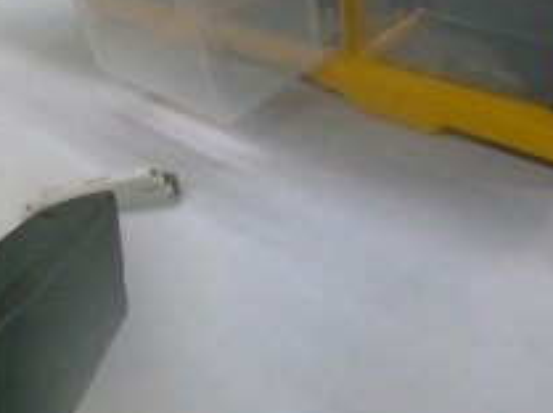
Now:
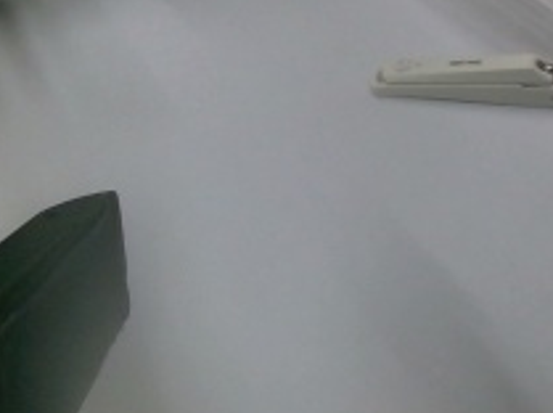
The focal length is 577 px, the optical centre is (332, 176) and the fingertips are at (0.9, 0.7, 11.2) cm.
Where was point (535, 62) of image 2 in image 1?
[149, 170]
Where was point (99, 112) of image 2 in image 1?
out of view
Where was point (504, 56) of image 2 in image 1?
[125, 171]
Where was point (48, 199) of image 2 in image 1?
out of view
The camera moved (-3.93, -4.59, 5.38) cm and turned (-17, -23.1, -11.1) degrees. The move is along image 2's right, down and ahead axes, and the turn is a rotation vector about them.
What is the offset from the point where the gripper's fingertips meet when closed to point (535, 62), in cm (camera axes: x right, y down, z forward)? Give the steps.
In image 1: (149, 170)
Lens distortion: small
With the camera's turn undone = (149, 170) rotated by (17, 23.1, 11.1) degrees = (406, -18)
Shift in x = 406 − 535 = -129 px
Pixels from centre = 406 − 332 = 74 px
Depth = (focal length × move right − pixels from centre × move ahead) ÷ shift = (577 × (-3.93) − 74 × 5.38) ÷ (-129) = (-2267.61 − 398.12) ÷ (-129) = -2665.73 ÷ (-129) = 20.7 cm
Right of the camera = (x − centre x) × depth ÷ focal length = (535 − 332) × 20.7 ÷ 577 = 7.3 cm
Down from the camera = (y − centre y) × depth ÷ focal length = (62 − 176) × 20.7 ÷ 577 = -4.1 cm
Offset = (right, down, depth) − fingertips = (7.3, -4.1, 20.7) − (0.9, 0.7, 11.2) = (6.4, -4.8, 9.5) cm
Between the fingers? no
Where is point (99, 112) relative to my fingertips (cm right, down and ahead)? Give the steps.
In image 1: out of view, so can't triangulate
Depth ≈ 26.0 cm
Right of the camera = (x − centre x) × depth ÷ focal length = (99 − 332) × 26.0 ÷ 577 = -10.5 cm
Down from the camera = (y − centre y) × depth ÷ focal length = (112 − 176) × 26.0 ÷ 577 = -2.9 cm
Offset = (right, down, depth) − fingertips = (-10.5, -2.9, 26.0) − (0.9, 0.7, 11.2) = (-11.4, -3.6, 14.8) cm
Between the fingers? no
